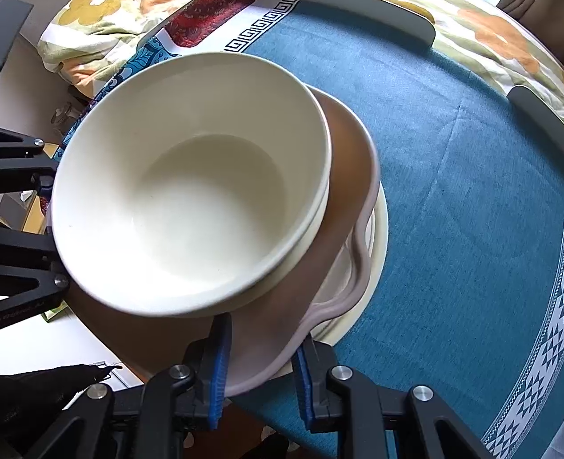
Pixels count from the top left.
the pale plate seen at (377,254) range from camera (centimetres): 14.6
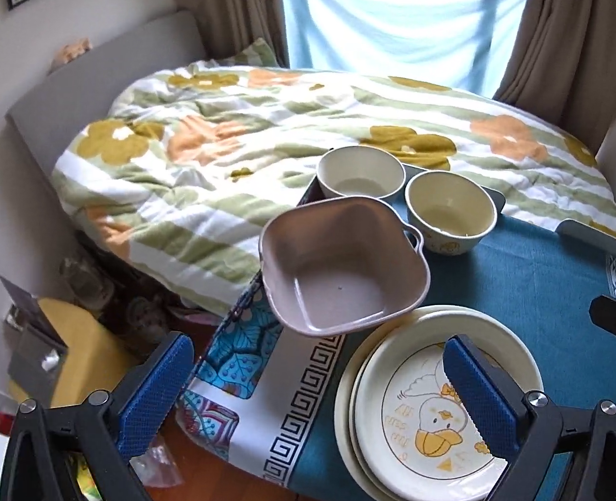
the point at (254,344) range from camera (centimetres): 28.6
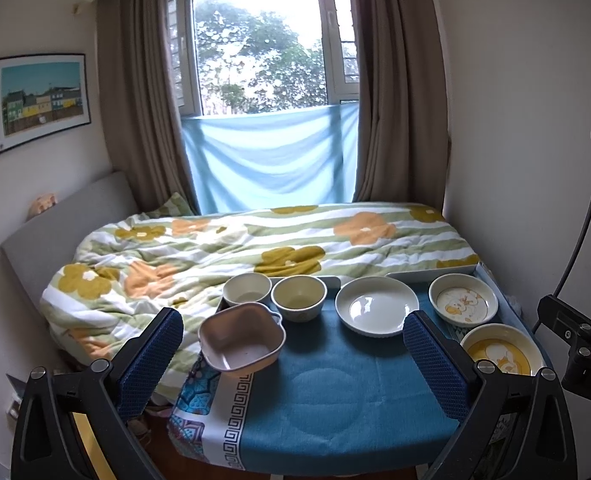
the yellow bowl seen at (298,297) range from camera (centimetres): 56.9
